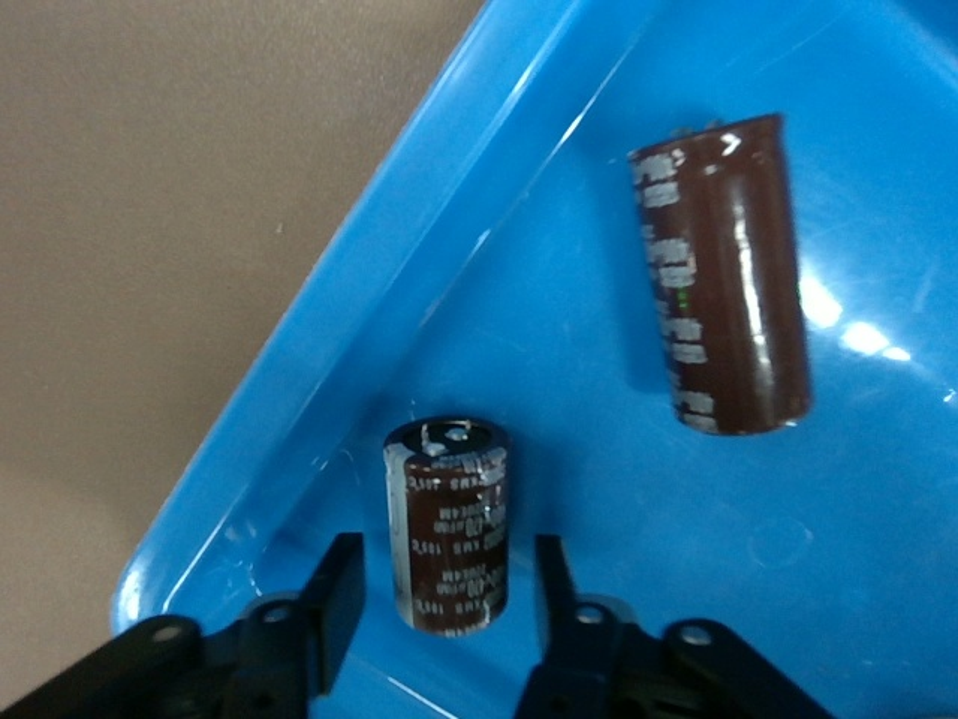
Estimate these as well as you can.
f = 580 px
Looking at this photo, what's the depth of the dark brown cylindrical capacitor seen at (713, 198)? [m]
0.109 metres
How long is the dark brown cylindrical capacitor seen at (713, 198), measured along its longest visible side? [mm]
61 millimetres
